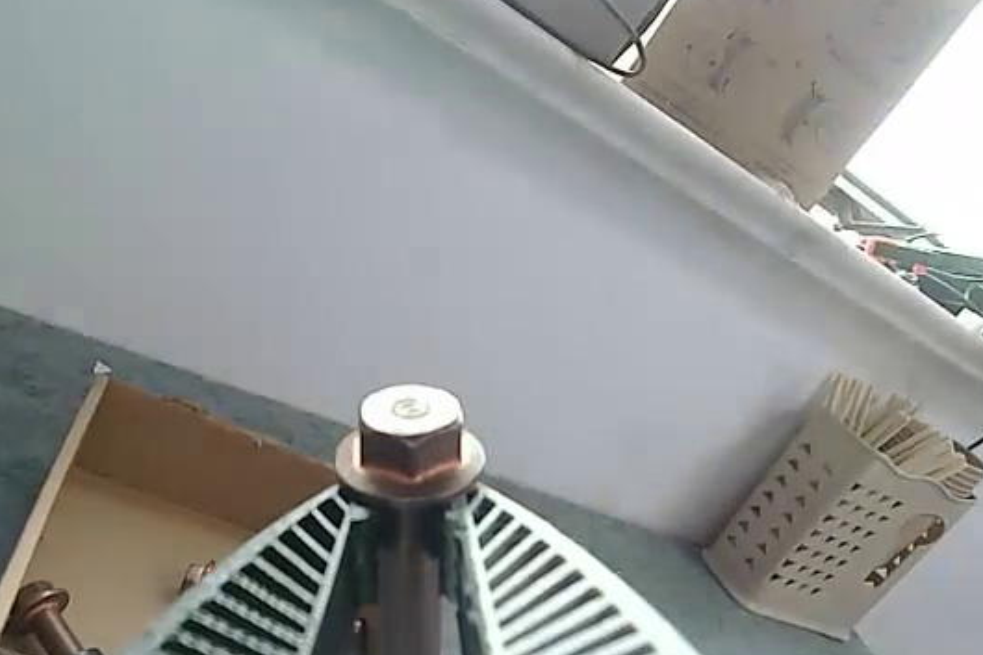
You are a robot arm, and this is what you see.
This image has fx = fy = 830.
Work out how far the perforated holder at (x=839, y=522) is from the camera's viewpoint. I need it in millimeters. A rough figure will do. 572
Can you see whether the copper bolt at (x=407, y=553) or the box at (x=127, y=535) is farther from the camera? box
Estimate the perforated holder at (x=839, y=522)'s real width, not how big it looks in the image. I need it in millimeters. A rough figure will do. 118
